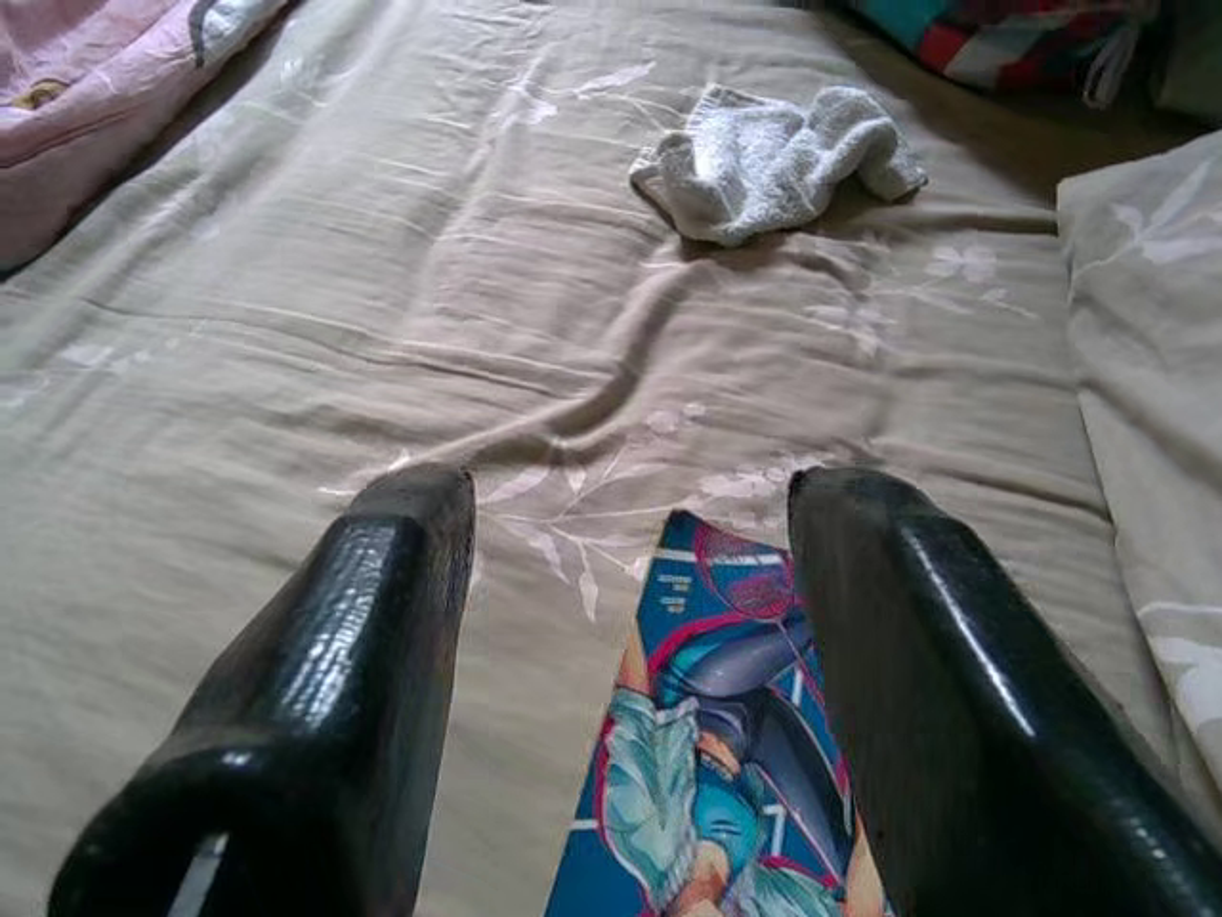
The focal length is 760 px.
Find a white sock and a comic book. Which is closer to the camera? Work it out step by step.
White sock: at (774, 161), depth ≈ 52.3 cm
Comic book: at (736, 805), depth ≈ 28.3 cm
Comparison: 28.3 < 52.3
Answer: comic book
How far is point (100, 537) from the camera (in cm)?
37.8
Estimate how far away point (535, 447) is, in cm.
41.2
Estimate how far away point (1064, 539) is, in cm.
37.0
